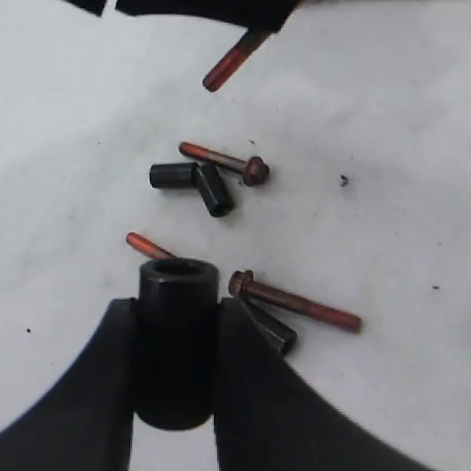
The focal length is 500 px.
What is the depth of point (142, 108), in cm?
41.5
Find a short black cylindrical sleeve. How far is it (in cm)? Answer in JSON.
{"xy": [179, 341], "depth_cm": 10.5}
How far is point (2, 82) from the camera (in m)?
0.511
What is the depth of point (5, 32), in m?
0.548
